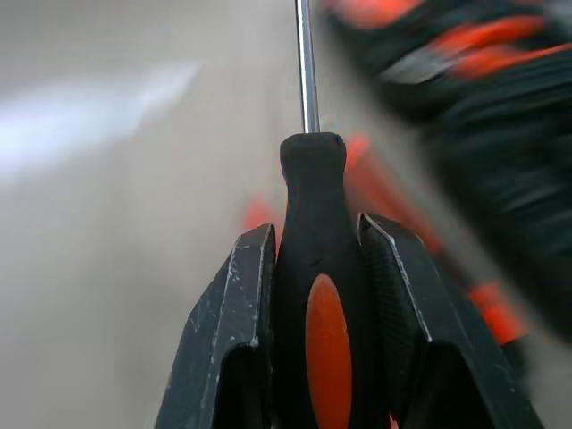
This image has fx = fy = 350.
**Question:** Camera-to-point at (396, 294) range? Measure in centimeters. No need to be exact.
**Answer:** The point at (396, 294) sits about 6 cm away.

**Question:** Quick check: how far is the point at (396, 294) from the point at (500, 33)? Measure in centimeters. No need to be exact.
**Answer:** Roughly 25 cm in a straight line.

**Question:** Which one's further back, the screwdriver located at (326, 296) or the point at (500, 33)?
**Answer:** The point at (500, 33) is deeper.

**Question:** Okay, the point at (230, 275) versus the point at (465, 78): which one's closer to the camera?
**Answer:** The point at (230, 275) sits closer.

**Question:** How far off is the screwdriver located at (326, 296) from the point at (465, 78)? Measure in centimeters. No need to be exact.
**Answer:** About 20 cm apart.

